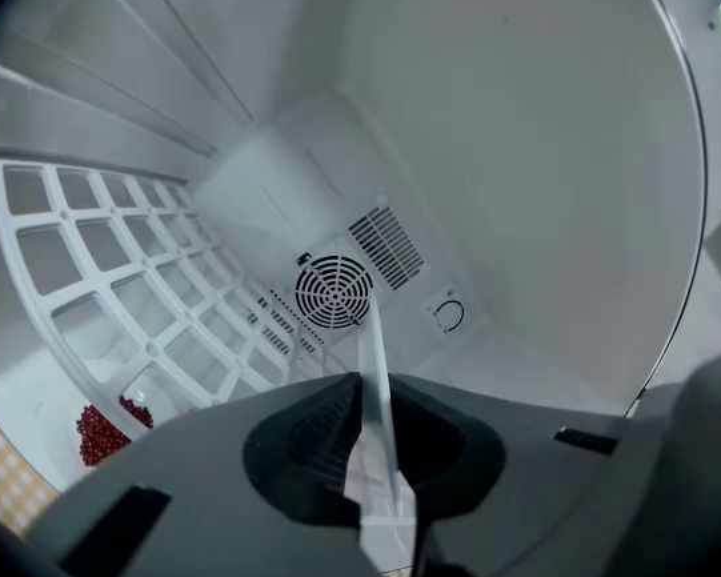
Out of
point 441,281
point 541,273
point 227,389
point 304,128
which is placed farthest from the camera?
point 441,281

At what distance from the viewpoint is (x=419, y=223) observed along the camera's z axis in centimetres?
20.0

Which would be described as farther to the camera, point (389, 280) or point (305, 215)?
point (389, 280)

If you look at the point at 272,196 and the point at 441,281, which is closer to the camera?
the point at 272,196

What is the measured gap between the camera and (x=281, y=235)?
0.182 m

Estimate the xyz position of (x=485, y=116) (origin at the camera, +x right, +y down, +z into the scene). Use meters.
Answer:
(0.063, -0.086, 0.070)

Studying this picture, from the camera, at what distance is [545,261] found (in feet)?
0.336

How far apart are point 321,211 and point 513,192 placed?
0.157 meters

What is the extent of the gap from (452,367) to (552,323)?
14.0 cm

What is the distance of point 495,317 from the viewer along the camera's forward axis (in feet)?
0.723

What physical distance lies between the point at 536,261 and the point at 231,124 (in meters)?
0.246

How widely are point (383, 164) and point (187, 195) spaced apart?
0.608 ft

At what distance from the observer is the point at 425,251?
0.212 m

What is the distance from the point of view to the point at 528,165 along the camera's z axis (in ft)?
0.234

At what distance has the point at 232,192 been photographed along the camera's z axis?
0.160 metres

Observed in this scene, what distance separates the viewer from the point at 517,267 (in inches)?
5.23

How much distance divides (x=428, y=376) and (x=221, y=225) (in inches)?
11.75

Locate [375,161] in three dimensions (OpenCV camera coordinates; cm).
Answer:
(1.4, -12.3, 17.3)

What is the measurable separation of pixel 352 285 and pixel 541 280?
0.539 feet

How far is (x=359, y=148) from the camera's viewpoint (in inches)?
6.56

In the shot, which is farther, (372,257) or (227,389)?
(372,257)

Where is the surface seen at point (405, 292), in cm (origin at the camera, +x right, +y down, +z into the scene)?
(5.1, 0.5, 22.4)

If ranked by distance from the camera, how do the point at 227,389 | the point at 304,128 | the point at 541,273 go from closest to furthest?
the point at 227,389 → the point at 541,273 → the point at 304,128
